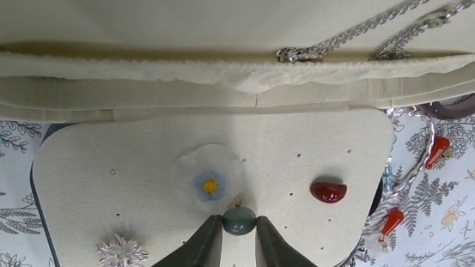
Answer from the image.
**To touch the red bead at pixel <329, 192> and then the red stud at pixel <441, 143>, should the gripper travel to the right or left?
A) left
B) right**
B

**Suppose a coordinate system puts the red bead at pixel <329, 192> at a higher x than the red stud at pixel <441, 143>. Toward which image side, right or left, does x increase?
A) left
B) right**
A

**Does the red stud at pixel <441, 143> miss out on being the less distant of it and the silver starburst at pixel <123, 254> from the lens?
A) yes
B) no**
A

**Cutting away the image from the bottom up, is the red stud at pixel <441, 143> gone before the red bead at pixel <329, 192>?
A) yes
B) no**
B

**First claim: the red stud at pixel <441, 143> is closer to the camera than the silver starburst at pixel <123, 254>. Second claim: the silver starburst at pixel <123, 254> is closer to the camera than the red stud at pixel <441, 143>. Which should be accepted, the second claim or the first claim?
A) the second claim
B) the first claim**
A

